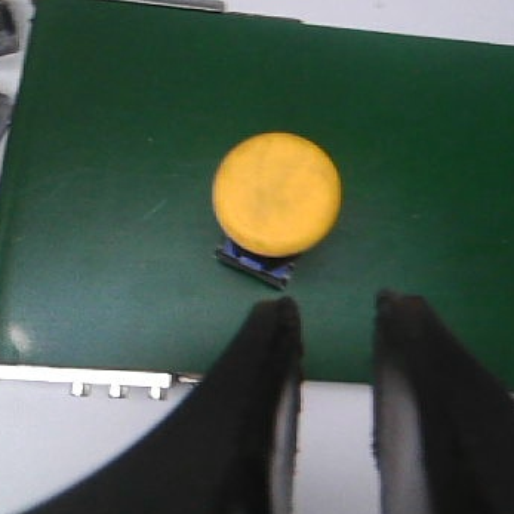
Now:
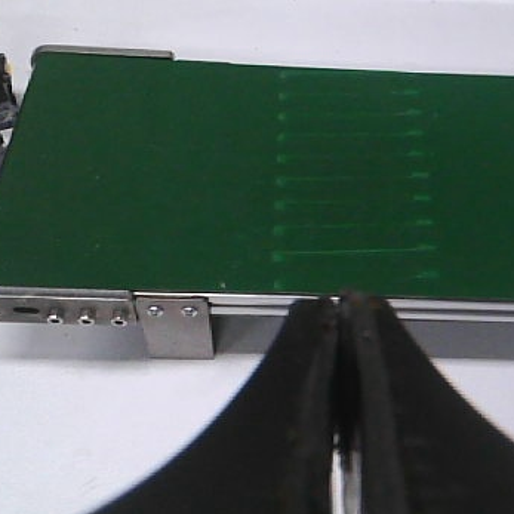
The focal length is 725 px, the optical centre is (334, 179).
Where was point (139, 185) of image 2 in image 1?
[182, 216]
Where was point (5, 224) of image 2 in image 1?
[12, 269]
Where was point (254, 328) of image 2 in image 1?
hidden
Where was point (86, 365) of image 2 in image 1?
hidden
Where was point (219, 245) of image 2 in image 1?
hidden
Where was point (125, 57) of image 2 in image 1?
[157, 4]
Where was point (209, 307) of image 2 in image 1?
hidden
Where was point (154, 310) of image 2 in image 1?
hidden
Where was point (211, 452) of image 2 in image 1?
on the gripper
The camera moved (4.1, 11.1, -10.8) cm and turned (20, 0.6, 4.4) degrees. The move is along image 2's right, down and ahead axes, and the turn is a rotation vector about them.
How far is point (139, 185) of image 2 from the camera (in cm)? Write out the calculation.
Match in image 1: (182, 216)
Lens distortion: small
Without the rotation = (182, 216) rotated by (-20, -0.6, -4.4) degrees = (174, 499)
Shift in y = 499 - 185 = 314 px
Pixels from centre = 499 - 179 = 320 px
Depth = (focal length * move down - pixels from centre * move ahead) / shift = (725 * 11.1 - 320 * (-10.8)) / 314 = (8047.5 - (-3456)) / 314 = 11503.5 / 314 = 36.6 cm
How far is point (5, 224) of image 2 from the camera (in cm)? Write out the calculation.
Match in image 1: (12, 269)
Lens distortion: small
Without the rotation = (12, 269) rotated by (-20, -0.6, -4.4) degrees = (-18, 580)
Shift in y = 580 - 224 = 356 px
Pixels from centre = 580 - 179 = 401 px
Depth = (focal length * move down - pixels from centre * move ahead) / shift = (725 * 11.1 - 401 * (-10.8)) / 356 = (8047.5 - (-4330.8)) / 356 = 12378.3 / 356 = 34.8 cm
